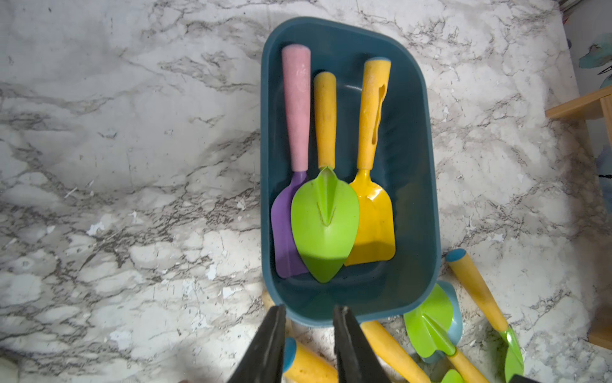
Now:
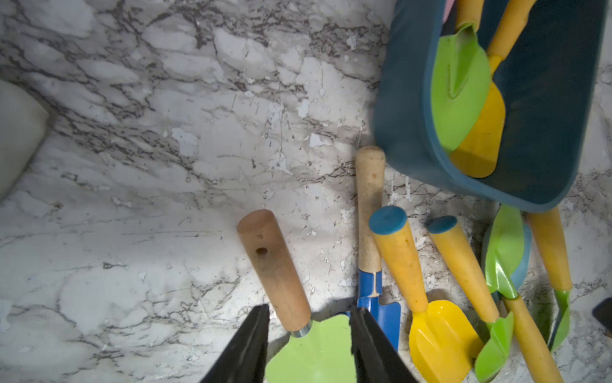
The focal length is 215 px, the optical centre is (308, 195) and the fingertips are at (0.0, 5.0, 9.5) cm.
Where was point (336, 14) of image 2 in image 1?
[223, 191]
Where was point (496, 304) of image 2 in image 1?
[427, 372]
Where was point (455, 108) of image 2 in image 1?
[333, 231]
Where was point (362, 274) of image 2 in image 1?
out of view
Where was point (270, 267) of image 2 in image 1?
out of view
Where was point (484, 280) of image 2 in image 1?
[410, 353]
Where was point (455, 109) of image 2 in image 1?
[333, 231]
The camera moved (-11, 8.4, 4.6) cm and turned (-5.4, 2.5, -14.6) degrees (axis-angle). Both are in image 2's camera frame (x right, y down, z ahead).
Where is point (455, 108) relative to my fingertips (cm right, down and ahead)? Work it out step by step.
Same point in image 1: (333, 231)
Lens distortion: small
Without the rotation = (333, 231) rotated by (5.4, -2.5, 14.6) degrees = (316, 214)
Disparity in x = 316 - 455 = -139 px
Pixels from centre = 316 - 308 = 8 px
Depth = (focal length * move right - pixels from centre * move ahead) / disparity = (215 * (-11) - 8 * 4.6) / (-139) = (-2365 - 36.8) / (-139) = -2401.8 / (-139) = 17.3 cm
Right of the camera: about 11.9 cm
Down from the camera: about -6.6 cm
Offset = (right, down, depth) - fingertips = (11.9, -6.6, 17.3) - (0.0, 5.0, 9.5) = (11.9, -11.6, 7.8) cm
Would the fingertips close on that exact spot? no
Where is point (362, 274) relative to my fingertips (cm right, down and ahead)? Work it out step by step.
Same point in image 1: out of view, so can't triangulate
Depth by eye: about 16.9 cm
Right of the camera: about 4.2 cm
Down from the camera: about 5.9 cm
Offset = (right, down, depth) - fingertips = (4.2, 5.9, 16.9) - (0.0, 5.0, 9.5) = (4.2, 0.9, 7.4) cm
Would the fingertips close on that exact spot? no
